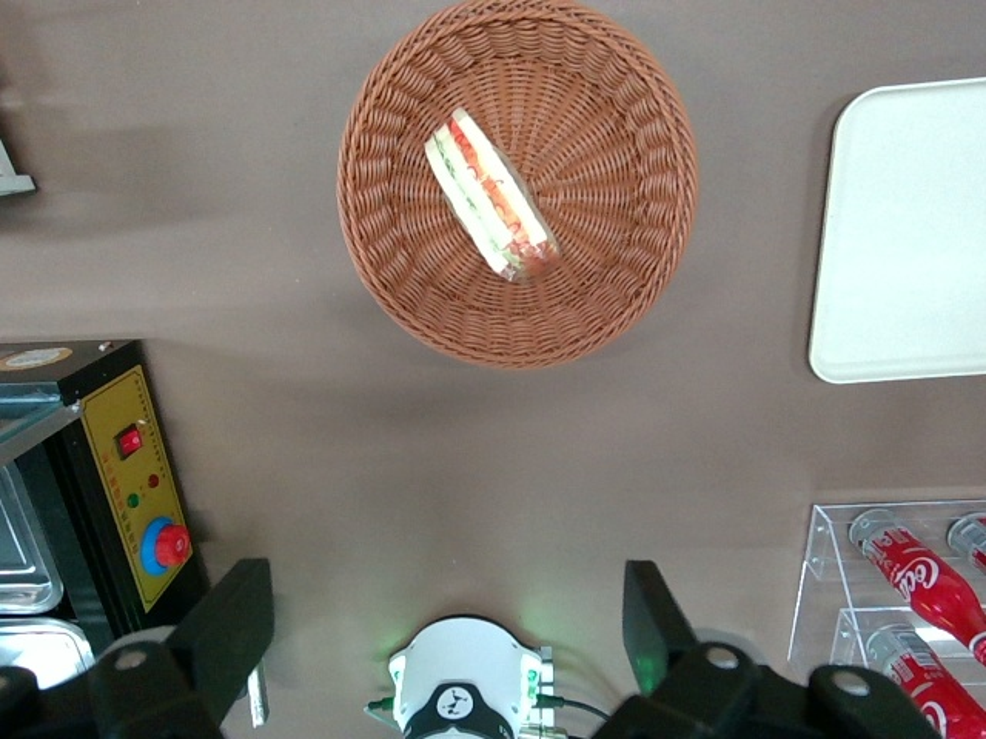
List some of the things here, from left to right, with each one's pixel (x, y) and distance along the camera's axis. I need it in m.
brown wicker basket: [600, 136], 0.506 m
clear acrylic rack: [843, 598], 0.694 m
red soda bottle: [898, 653], 0.586 m
white tray: [902, 284], 0.556 m
red soda bottle: [931, 587], 0.550 m

